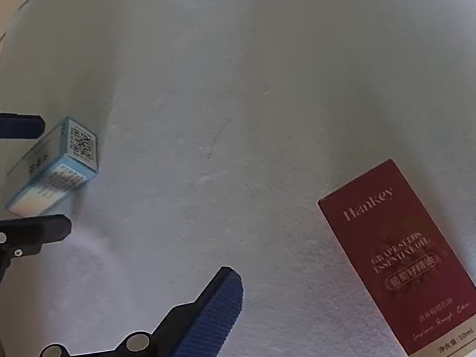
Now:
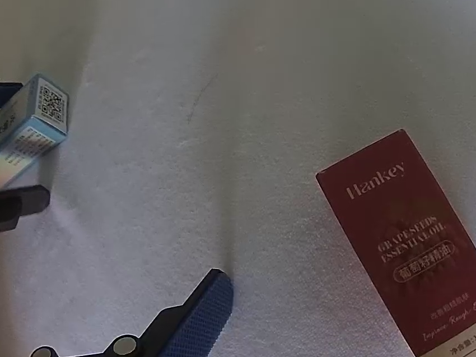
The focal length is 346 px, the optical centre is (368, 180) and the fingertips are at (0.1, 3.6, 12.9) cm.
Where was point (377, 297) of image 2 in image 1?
[375, 306]
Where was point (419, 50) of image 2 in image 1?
[406, 83]
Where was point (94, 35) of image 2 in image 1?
[116, 80]
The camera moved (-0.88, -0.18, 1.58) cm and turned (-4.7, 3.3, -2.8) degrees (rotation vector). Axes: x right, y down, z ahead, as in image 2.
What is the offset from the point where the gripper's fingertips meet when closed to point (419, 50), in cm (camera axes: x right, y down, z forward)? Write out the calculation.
Same point in image 1: (406, 83)
Lens distortion: small
Without the rotation = (406, 83) rotated by (4.7, -3.3, 2.8) degrees = (392, 54)
Disparity in x = 392 − 419 = -27 px
Pixels from centre = 392 − 368 = 24 px
Depth = (focal length × move right − pixels from centre × move ahead) ÷ disparity = (346 × (-0.88) − 24 × 1.58) ÷ (-27) = (-304.48 − 37.92) ÷ (-27) = -342.4 ÷ (-27) = 12.7 cm
Right of the camera ≈ 2.0 cm
Down from the camera ≈ -5.1 cm
Offset = (right, down, depth) − fingertips = (2.0, -5.1, 12.7) − (0.1, 3.6, 12.9) = (1.9, -8.7, -0.2) cm
Between the fingers? no
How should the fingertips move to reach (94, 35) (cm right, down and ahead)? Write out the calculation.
Same point in image 1: (116, 80)
Lens distortion: too large to triangulate
Estimated depth ≈ 14.3 cm
Right of the camera ≈ -16.4 cm
Down from the camera ≈ -8.6 cm
Offset = (right, down, depth) − fingertips = (-16.4, -8.6, 14.3) − (0.1, 3.6, 12.9) = (-16.5, -12.2, 1.4) cm
Between the fingers? no
